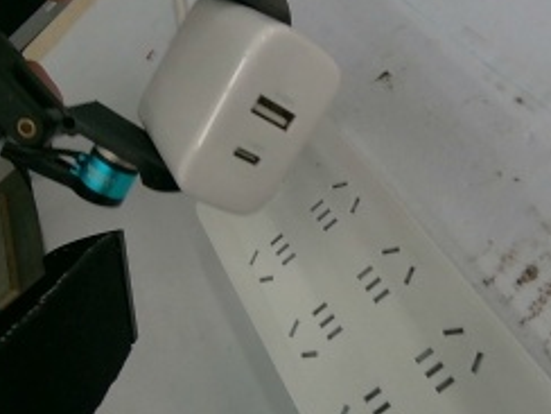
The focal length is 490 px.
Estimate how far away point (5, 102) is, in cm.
13.1
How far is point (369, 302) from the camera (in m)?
0.203
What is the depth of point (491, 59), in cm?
25.0
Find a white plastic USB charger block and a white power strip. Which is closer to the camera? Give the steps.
White plastic USB charger block: pixel (242, 89), depth ~ 11.3 cm
White power strip: pixel (434, 410), depth ~ 17.7 cm
Comparison: 11.3 < 17.7
Closer: white plastic USB charger block
